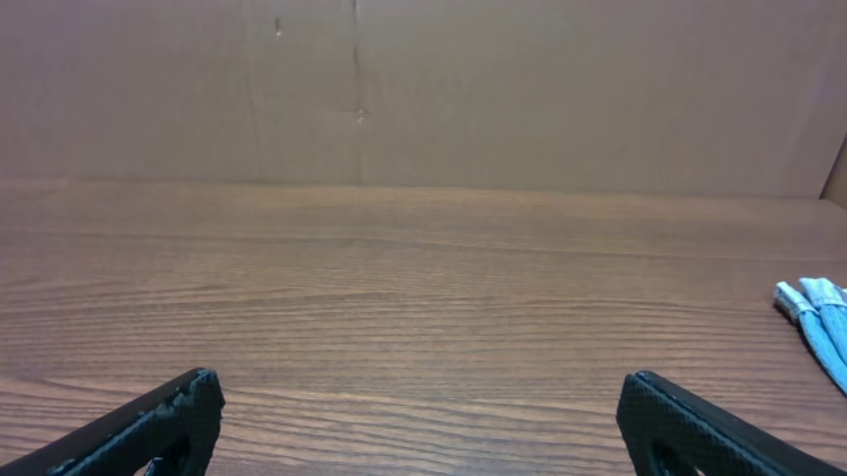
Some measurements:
The TCP must translate sideways to align with the mid-blue knit cloth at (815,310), by 34.2 cm to the right.
Along the tool axis, the mid-blue knit cloth sits beyond the tool tip by 24.0 cm.
